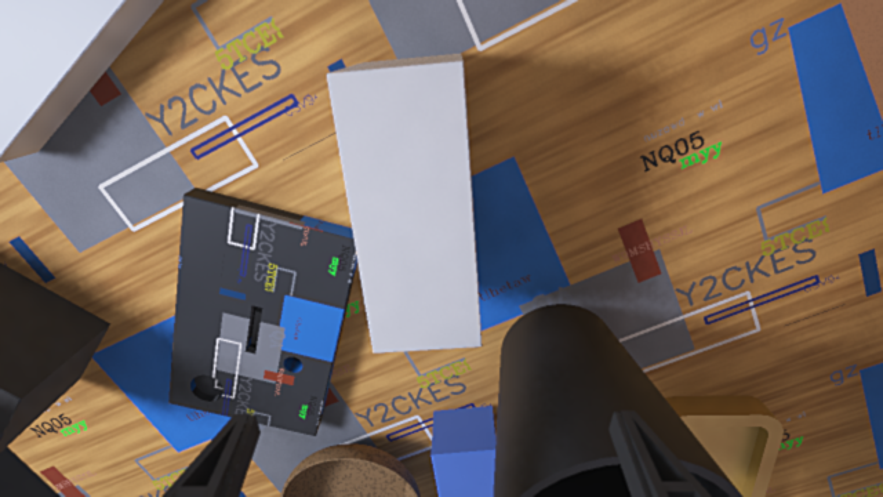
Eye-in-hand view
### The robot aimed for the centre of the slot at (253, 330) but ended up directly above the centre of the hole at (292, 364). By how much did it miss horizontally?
0.027 meters

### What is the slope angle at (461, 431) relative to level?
90 deg

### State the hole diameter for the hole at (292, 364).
0.010 meters

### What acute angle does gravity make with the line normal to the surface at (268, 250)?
0 deg

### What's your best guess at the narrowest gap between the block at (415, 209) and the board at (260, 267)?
0.011 meters

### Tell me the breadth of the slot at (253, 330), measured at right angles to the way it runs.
0.005 meters

